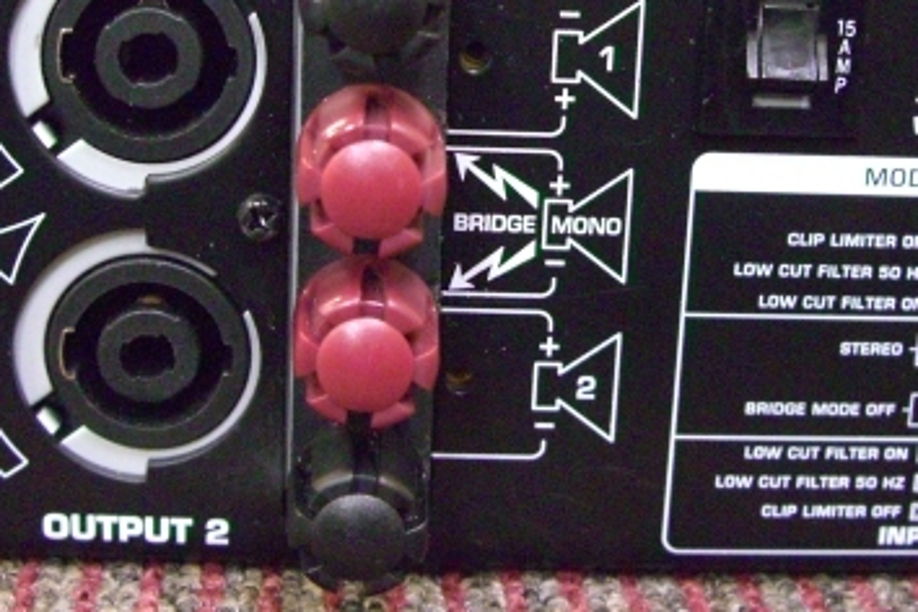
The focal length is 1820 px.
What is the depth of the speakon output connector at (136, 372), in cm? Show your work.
Endpoints: (48, 268), (217, 443)
Physical size ≈ 3.0 cm
Apparent size = √((217 - 48)² + (443 - 268)²) = 243 px
Distance = focal length · physical size / apparent size = 1820 · 3.0 / 243 = 22.5 cm
